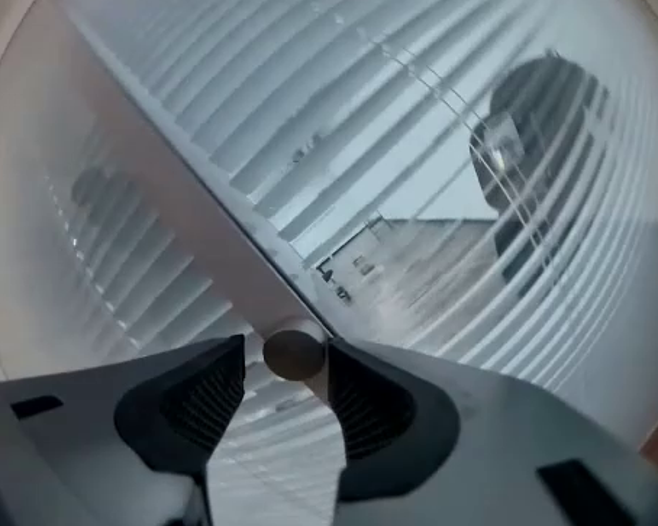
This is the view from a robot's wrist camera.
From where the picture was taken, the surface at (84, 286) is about 13 cm away.
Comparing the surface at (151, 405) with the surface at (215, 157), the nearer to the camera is the surface at (151, 405).
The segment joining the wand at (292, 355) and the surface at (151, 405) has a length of 7 cm.
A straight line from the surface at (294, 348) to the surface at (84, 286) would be 21 cm long.
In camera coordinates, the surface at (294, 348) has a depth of 11 cm.
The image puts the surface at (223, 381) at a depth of 9 cm.
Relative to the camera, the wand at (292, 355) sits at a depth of 11 cm.
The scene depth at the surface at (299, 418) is 15 cm.
